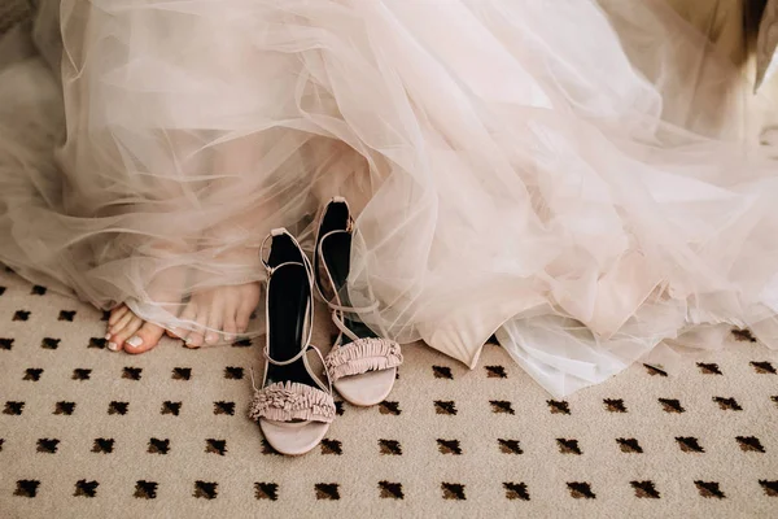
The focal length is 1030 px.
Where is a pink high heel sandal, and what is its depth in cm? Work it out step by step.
Location: (285, 356)
Opposite edges: (285, 231), (293, 454)
Size in the image = sqrt((293 - 285)^2 + (454 - 231)^2) = 223 px
True size: about 23.0 cm
Distance = focal length * true size / size in the image = 1030 * 23.0 / 223 = 106.2 cm
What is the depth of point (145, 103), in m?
1.03
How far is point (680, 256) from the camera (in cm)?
106.4
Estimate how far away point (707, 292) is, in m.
1.10
